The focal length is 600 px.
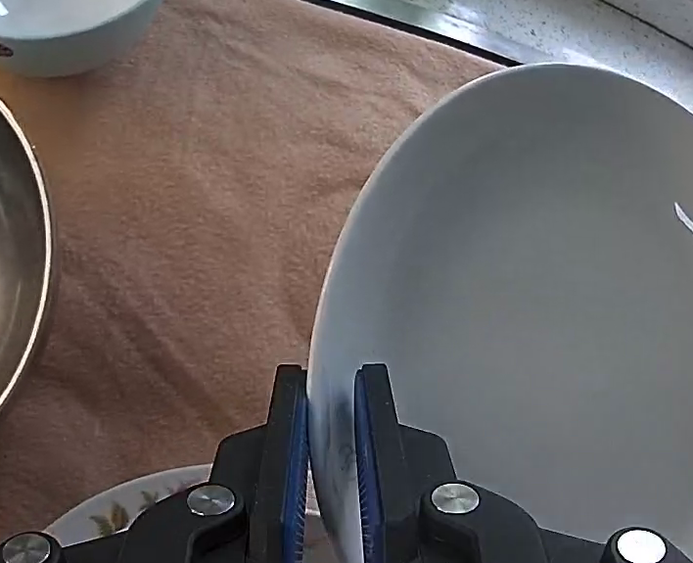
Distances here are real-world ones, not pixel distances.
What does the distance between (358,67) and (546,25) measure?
0.661 ft

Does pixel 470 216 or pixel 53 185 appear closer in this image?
pixel 470 216

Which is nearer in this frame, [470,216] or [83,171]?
[470,216]

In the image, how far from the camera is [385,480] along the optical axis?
8.6cm

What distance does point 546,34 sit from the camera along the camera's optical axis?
0.41 m

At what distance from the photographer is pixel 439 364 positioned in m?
0.14

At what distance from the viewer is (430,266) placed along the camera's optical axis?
0.14 metres

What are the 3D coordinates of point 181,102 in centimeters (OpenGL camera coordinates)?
(-7.7, 8.3, -26.5)

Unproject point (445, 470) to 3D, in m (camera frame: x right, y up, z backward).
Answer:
(0.015, -0.029, -0.089)

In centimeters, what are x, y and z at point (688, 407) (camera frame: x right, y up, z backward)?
(10.8, -4.2, -16.7)

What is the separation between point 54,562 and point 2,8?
25.0 centimetres

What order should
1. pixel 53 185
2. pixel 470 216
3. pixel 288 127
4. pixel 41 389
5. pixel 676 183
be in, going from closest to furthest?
pixel 470 216
pixel 676 183
pixel 41 389
pixel 53 185
pixel 288 127

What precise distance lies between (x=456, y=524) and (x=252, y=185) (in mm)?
212

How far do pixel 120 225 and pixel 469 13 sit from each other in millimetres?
289

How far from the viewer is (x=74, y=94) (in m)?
0.25

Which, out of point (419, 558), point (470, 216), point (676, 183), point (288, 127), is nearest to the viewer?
point (419, 558)

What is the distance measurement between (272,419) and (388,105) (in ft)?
0.77

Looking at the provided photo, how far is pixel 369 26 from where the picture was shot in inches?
12.22

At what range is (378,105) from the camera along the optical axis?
0.30 m

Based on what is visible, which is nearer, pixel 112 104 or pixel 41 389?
pixel 41 389

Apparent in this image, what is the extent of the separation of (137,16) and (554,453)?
21.7 centimetres

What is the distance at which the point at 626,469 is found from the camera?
158 millimetres

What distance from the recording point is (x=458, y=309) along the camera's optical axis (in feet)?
0.48
